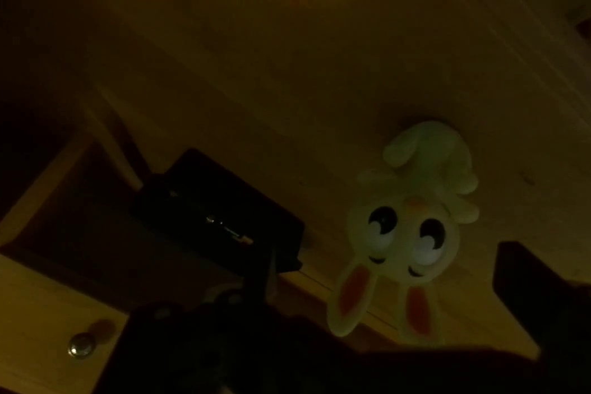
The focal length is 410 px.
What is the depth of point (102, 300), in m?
0.379
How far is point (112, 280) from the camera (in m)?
0.445
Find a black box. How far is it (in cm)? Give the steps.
Location: (224, 202)
Edge pixels: (155, 176), (300, 268)
Apparent size = √((300 - 155)² + (268 - 176)²) = 172 px
True size ≈ 17.1 cm
Depth = focal length · true size / apparent size = 410 · 17.1 / 172 = 40.8 cm
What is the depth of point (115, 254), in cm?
47.2
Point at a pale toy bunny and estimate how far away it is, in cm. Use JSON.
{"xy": [403, 241], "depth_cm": 19.4}
